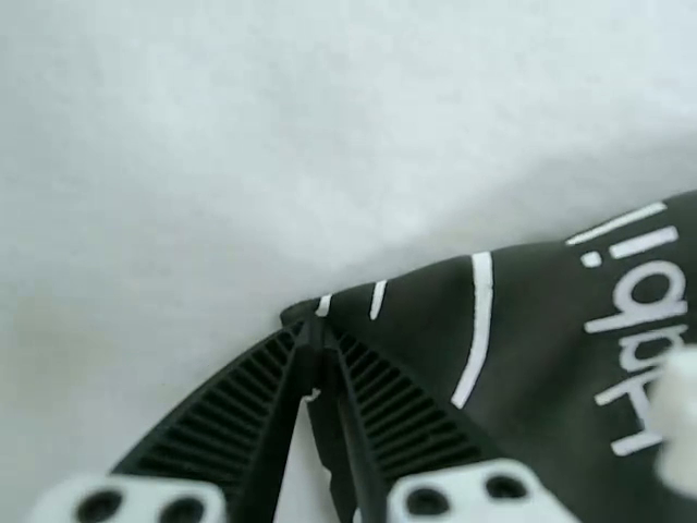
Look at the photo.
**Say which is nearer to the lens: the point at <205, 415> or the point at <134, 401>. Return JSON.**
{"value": "point at <205, 415>"}

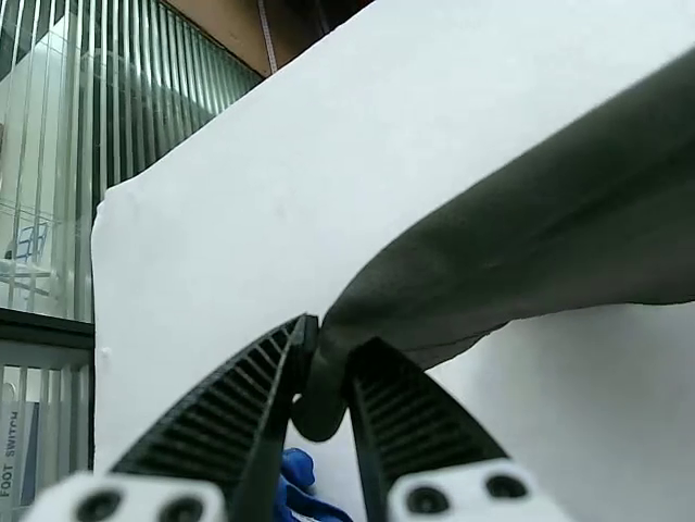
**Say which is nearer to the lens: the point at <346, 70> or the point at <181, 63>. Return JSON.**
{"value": "point at <346, 70>"}

